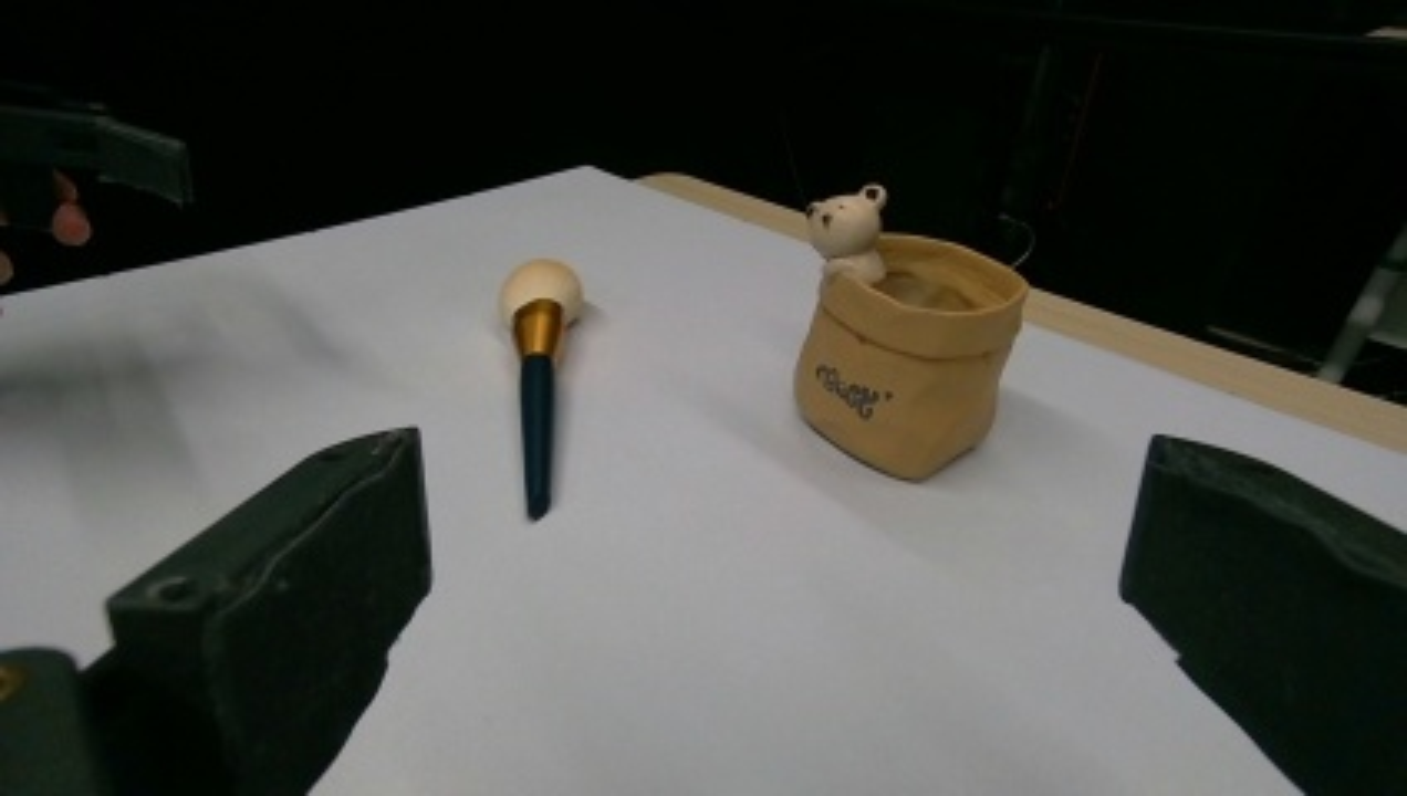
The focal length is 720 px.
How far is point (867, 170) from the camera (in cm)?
143.5
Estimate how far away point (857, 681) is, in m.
0.214
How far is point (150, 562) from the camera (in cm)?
25.5
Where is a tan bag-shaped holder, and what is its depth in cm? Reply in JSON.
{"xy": [907, 349], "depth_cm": 26.3}
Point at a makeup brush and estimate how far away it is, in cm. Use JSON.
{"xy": [539, 296], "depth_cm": 38.0}
